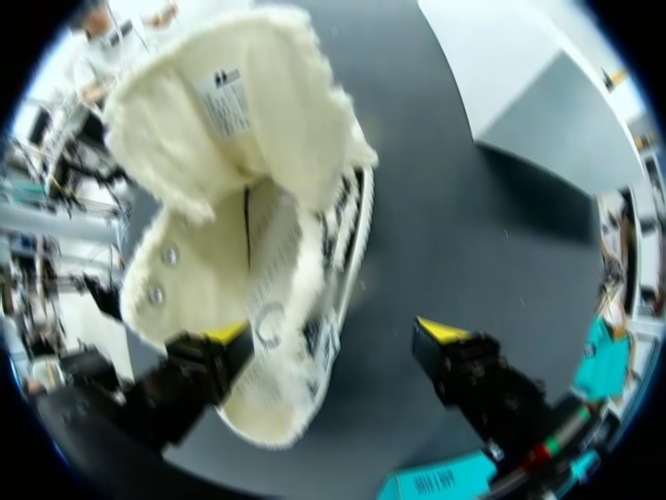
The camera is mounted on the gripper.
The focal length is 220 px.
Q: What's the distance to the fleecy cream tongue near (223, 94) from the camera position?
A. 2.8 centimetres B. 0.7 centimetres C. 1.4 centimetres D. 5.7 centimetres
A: D. 5.7 centimetres
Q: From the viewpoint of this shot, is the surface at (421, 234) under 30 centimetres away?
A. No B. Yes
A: B. Yes
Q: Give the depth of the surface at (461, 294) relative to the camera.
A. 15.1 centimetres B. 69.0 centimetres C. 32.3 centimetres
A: A. 15.1 centimetres
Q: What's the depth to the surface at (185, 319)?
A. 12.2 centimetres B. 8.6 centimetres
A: B. 8.6 centimetres
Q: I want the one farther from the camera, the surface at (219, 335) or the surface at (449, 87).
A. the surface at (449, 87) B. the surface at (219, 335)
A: A. the surface at (449, 87)
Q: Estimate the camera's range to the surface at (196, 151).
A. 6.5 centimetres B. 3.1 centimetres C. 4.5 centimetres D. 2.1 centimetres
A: A. 6.5 centimetres
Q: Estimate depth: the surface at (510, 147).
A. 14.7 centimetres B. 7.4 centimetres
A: A. 14.7 centimetres
